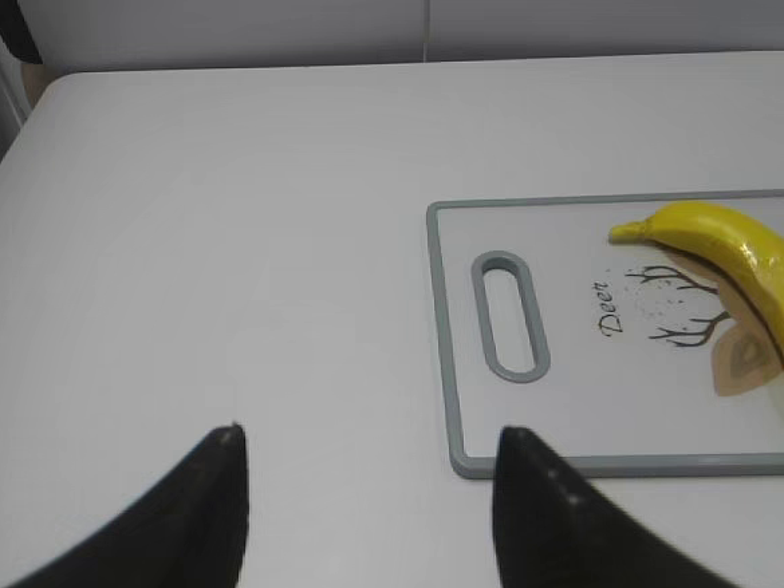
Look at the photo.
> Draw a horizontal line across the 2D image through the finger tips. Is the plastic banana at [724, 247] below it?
No.
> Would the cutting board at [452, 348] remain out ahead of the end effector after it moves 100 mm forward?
Yes
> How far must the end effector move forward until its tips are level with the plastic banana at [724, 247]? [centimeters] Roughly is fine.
32 cm ahead.
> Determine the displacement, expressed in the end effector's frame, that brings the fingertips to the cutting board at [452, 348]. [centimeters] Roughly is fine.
The TCP reaches the cutting board at [452, 348] after a tool-frame translation of 6 cm to the right, 11 cm down and 29 cm forward.
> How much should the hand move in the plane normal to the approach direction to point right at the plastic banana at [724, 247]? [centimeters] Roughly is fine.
The gripper should go 24 cm to the right and 5 cm down.
